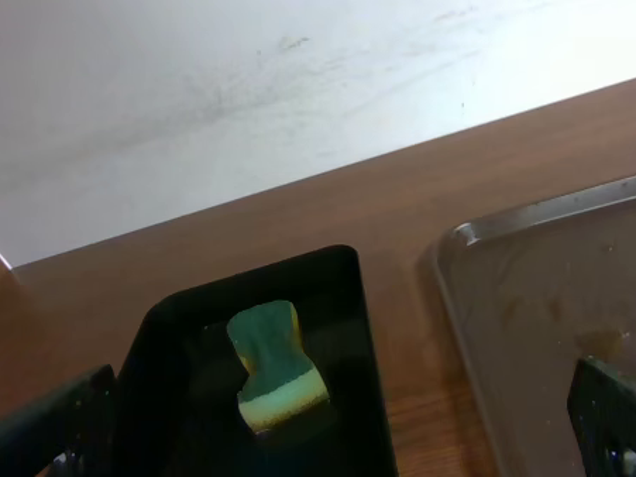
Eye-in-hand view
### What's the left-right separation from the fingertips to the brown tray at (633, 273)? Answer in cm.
19.1 cm right

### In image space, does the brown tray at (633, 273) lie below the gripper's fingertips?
no

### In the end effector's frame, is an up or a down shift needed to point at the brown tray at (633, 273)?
down

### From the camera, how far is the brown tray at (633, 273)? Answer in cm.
30.3 cm

